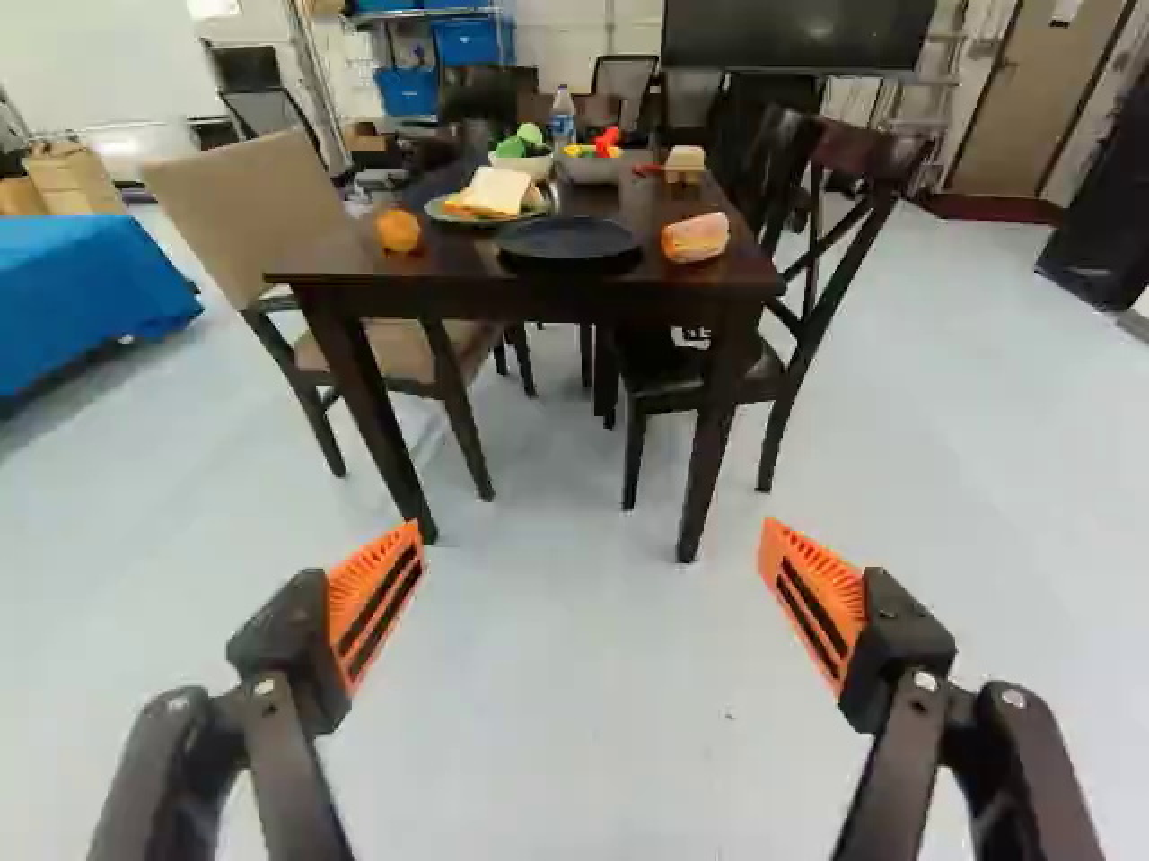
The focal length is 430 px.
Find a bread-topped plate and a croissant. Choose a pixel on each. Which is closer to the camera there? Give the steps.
Bread-topped plate: pixel (469, 217), depth ≈ 84.1 cm
Croissant: pixel (697, 235), depth ≈ 63.3 cm
Compare the depths: 63.3 < 84.1
Closer to the camera: croissant
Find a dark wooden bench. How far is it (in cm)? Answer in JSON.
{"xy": [429, 264], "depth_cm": 66.3}
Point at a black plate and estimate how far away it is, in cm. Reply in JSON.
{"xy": [566, 239], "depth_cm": 75.0}
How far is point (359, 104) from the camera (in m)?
3.255
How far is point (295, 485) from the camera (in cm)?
130.9
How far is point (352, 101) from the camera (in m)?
3.238
